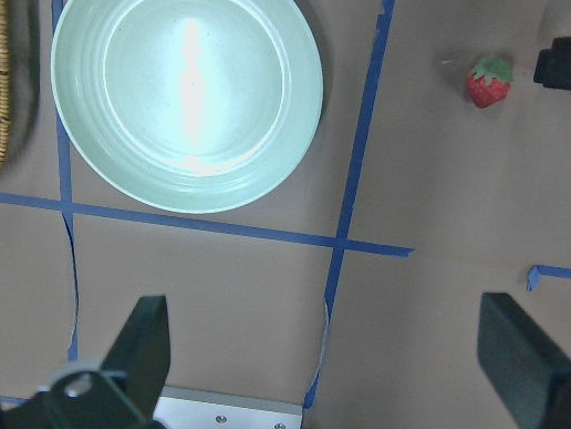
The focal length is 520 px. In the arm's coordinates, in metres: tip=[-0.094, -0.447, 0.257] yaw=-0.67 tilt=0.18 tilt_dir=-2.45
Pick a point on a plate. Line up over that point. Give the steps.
Plate: at (186, 77)
Where the gripper would land: (319, 113)
Error right in the picture: about -0.099 m
Error up in the picture: about 0.025 m
Picture right, in the arm's axes = (cos(yaw), sin(yaw)) = (cos(-0.67), sin(-0.67)) = (0.784, -0.621)
Picture up, in the arm's axes = (-sin(yaw), cos(yaw)) = (0.621, 0.784)
Move = error right * picture right + error up * picture up = -0.099 * (0.784, -0.621) + 0.025 * (0.621, 0.784) = (-0.062, 0.081) m
Target = tip + move = (-0.094, -0.447) + (-0.062, 0.081) = (-0.156, -0.366) m
Length of the move = sqrt((-0.062)^2 + 0.081^2) = 0.102 m
Lined up already (within 0.02 m)? 0.102 >= 0.02, so no
